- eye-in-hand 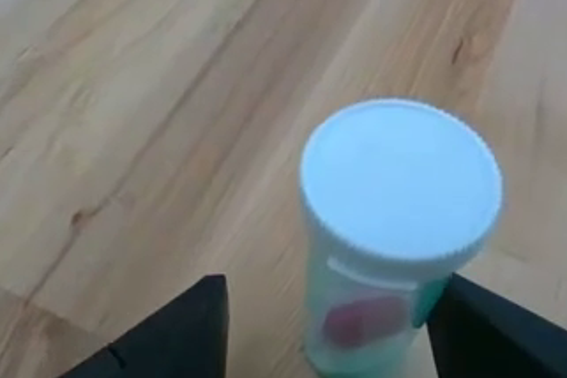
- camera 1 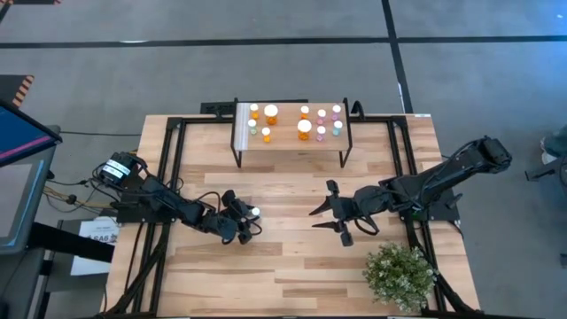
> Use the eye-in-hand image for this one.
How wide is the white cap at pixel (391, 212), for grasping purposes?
26mm.
